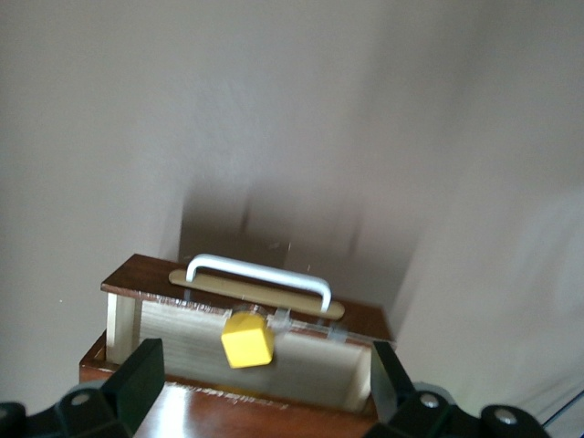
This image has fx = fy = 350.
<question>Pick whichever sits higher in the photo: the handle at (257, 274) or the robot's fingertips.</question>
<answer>the handle at (257, 274)</answer>
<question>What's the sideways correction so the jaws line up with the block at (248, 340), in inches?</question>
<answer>1.6 inches left</answer>
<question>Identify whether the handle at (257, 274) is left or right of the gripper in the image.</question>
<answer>left</answer>
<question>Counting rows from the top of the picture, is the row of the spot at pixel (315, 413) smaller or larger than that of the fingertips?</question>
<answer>larger</answer>
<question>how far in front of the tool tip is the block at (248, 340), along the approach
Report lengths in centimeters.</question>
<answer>roughly 24.1 centimeters</answer>
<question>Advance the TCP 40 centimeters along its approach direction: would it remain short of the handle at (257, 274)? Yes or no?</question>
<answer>no</answer>
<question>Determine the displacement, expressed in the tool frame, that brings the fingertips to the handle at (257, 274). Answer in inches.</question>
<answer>1.1 inches left, 1.2 inches down, 9.5 inches forward</answer>
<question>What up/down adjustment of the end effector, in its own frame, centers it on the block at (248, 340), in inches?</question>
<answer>4.4 inches down</answer>
